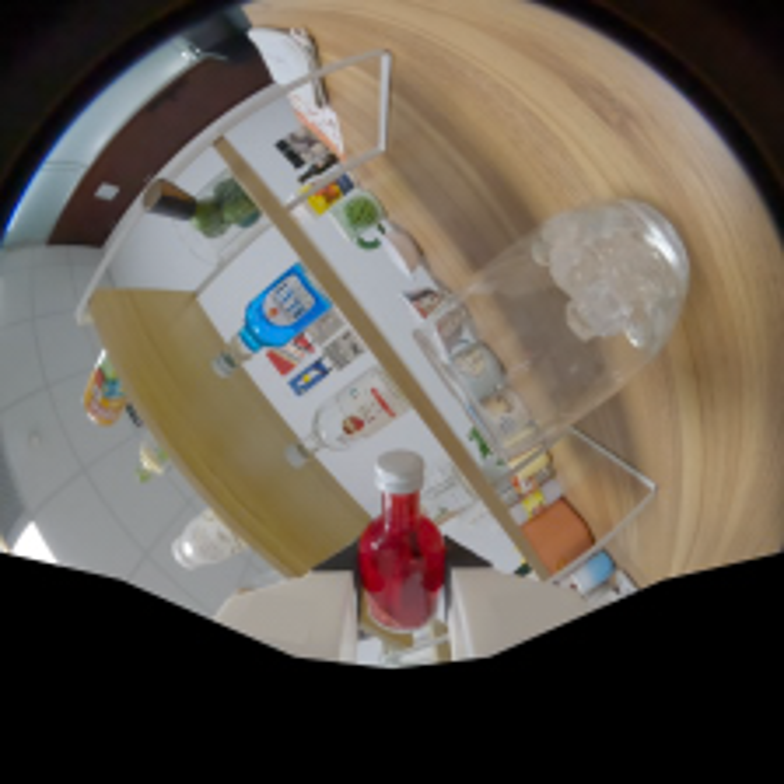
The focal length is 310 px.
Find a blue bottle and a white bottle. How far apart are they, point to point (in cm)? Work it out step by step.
Blue bottle: at (288, 302), depth ≈ 17.2 cm
White bottle: at (372, 400), depth ≈ 19.2 cm
Offset in the image plane ≈ 7.8 cm
Depth offset = 19.2 − 17.2 = 2.0 cm
Straight-line distance = √(offset in the image plane² + depth offset²) = √(7.8² + 2.0²) = 8.1 cm
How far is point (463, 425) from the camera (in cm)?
213.3
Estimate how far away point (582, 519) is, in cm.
62.2
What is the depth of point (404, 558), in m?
0.102
